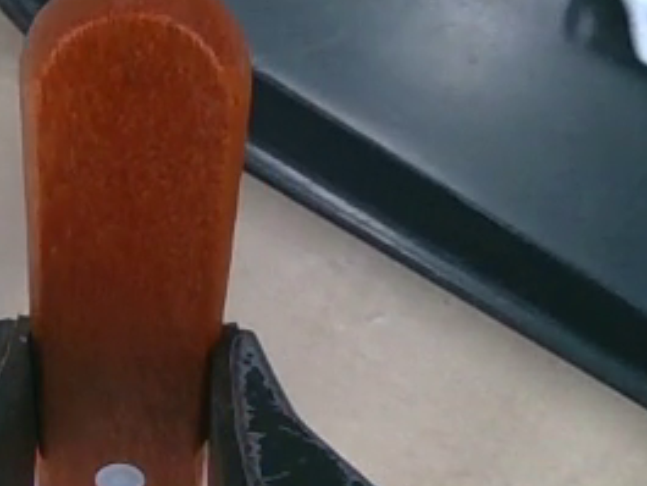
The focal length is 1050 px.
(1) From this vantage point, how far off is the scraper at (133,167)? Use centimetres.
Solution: 11.6 cm
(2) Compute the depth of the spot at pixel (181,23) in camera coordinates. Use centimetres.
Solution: 10.8 cm
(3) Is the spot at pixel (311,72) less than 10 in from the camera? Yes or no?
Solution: Yes
